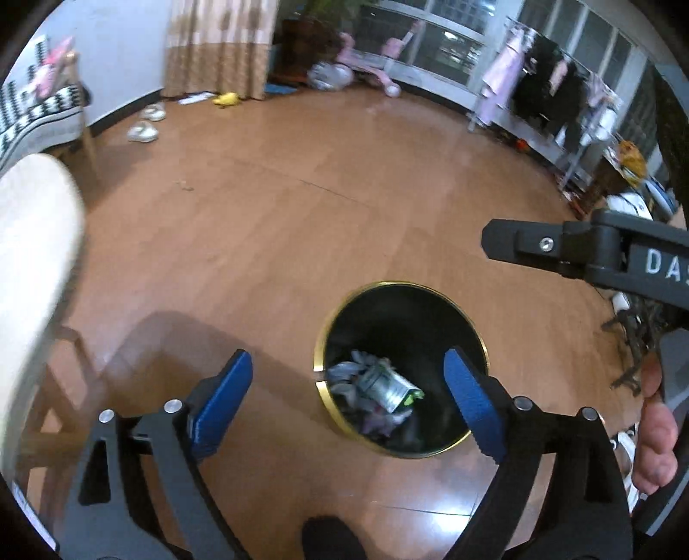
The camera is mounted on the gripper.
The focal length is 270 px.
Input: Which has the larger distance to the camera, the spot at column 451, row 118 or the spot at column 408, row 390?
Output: Looks like the spot at column 451, row 118.
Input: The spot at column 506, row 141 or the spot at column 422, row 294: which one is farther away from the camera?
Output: Probably the spot at column 506, row 141.
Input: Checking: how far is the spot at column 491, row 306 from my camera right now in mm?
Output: I'd say 738 millimetres.
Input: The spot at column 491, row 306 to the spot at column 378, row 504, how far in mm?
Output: The distance is about 641 millimetres.
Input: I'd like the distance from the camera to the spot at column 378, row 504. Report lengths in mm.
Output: Around 381 millimetres.
